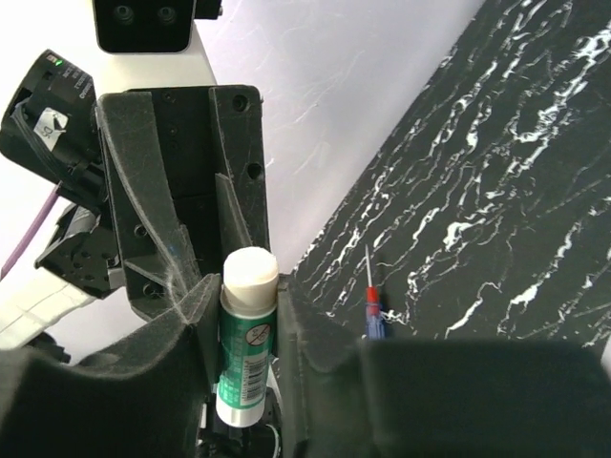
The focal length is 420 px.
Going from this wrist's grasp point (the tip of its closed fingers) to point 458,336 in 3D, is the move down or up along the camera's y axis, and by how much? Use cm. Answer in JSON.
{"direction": "down", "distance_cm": 9.8}

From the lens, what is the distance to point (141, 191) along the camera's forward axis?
0.16 metres

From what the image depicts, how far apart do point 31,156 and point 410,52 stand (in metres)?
0.66

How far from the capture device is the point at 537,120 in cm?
50.9

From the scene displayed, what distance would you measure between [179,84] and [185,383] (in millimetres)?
152

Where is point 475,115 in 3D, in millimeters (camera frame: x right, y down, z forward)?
(233, -156, 592)

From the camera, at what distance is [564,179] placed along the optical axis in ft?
1.48

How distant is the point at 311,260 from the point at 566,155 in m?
0.42

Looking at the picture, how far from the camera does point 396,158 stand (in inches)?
27.17

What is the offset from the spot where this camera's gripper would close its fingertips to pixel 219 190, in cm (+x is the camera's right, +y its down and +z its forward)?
(-1.9, -3.7, 4.1)

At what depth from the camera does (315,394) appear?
0.05 metres

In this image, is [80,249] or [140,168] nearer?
[140,168]

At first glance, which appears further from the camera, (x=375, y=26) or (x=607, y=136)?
(x=375, y=26)

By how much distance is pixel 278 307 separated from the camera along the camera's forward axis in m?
0.12

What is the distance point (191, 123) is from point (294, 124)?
553 mm

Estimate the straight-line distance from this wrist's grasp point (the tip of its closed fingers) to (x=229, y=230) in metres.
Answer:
0.04

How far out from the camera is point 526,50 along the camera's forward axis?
0.57 m

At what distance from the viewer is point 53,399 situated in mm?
37

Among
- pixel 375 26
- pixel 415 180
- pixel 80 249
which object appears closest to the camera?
pixel 80 249

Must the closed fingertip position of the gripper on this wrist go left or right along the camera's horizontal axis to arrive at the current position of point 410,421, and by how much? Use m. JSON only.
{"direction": "right", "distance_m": 0.029}

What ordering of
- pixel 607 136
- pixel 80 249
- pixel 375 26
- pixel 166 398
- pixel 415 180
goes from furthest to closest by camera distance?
pixel 375 26
pixel 415 180
pixel 607 136
pixel 80 249
pixel 166 398

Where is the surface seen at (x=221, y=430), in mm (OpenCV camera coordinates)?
(-108, 262, 524)

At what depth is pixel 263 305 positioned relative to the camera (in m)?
0.12

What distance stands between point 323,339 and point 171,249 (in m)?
0.10

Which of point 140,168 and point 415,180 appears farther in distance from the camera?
point 415,180

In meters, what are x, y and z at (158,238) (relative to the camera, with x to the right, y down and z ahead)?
(-0.059, 0.004, 0.161)

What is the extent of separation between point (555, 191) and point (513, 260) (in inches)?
3.31
